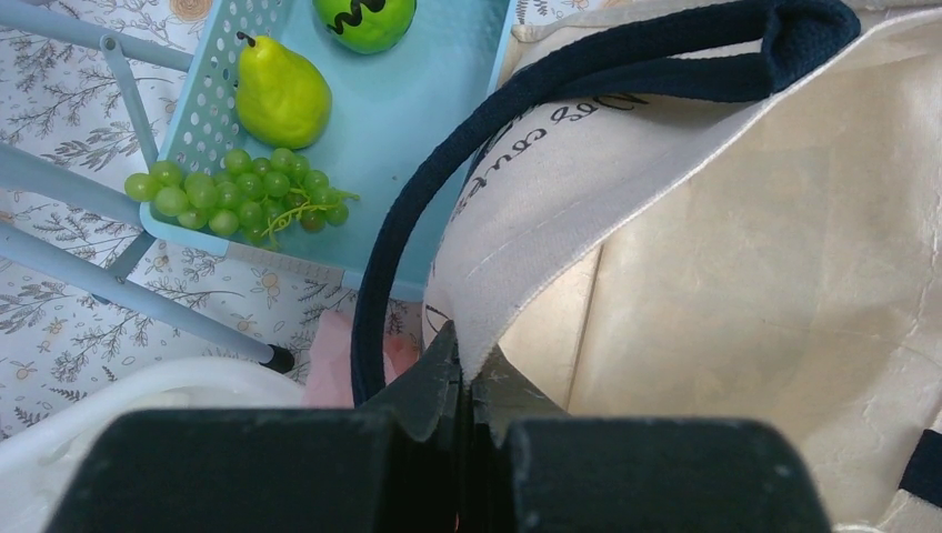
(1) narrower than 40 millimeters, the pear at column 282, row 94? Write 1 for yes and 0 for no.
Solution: 0
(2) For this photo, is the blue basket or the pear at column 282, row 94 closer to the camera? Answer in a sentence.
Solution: Of the blue basket and the pear at column 282, row 94, the one in front from the camera's view is the pear.
